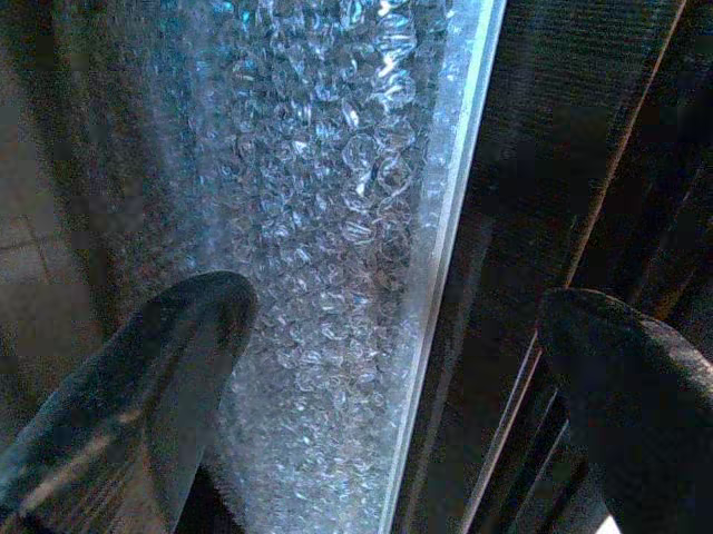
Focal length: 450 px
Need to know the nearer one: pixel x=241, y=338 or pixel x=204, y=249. Closer: pixel x=241, y=338
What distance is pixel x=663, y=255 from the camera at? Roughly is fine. Roughly 10 cm from the viewpoint.
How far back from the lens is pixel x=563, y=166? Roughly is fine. Somewhere near 10 cm.
